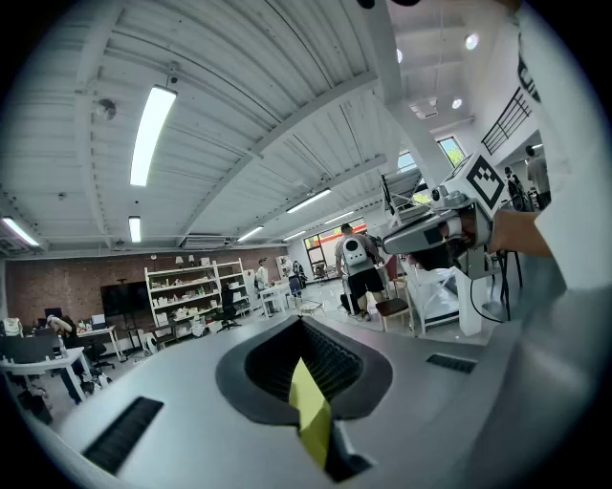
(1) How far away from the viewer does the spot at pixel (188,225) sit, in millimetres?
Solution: That's 2893 millimetres.
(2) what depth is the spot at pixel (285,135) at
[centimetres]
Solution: About 147.4 centimetres.
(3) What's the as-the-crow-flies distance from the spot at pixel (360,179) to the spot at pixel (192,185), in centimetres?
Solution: About 371.9 centimetres apart.
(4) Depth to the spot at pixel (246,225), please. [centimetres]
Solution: Its depth is about 445.9 centimetres.
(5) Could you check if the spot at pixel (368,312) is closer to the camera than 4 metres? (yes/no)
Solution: yes
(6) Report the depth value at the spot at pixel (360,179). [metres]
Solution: Depth: 3.433 metres.
